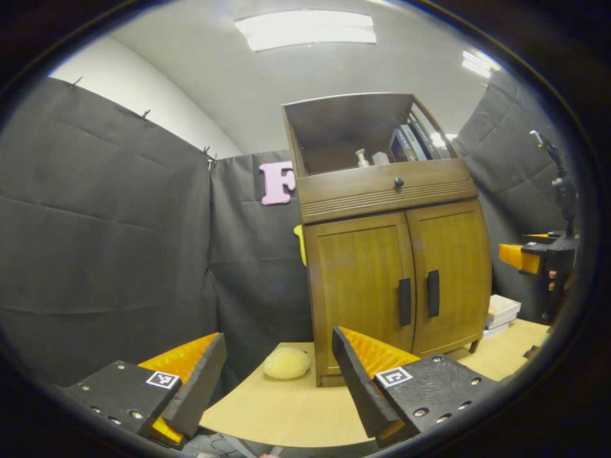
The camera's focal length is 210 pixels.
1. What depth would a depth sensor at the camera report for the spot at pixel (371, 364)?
Around 7.9 cm
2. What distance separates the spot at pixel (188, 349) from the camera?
Around 8.5 cm
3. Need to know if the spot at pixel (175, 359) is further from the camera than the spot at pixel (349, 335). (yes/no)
No
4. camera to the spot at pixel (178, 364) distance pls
Around 6.8 cm
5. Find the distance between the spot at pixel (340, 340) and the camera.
Around 11.2 cm
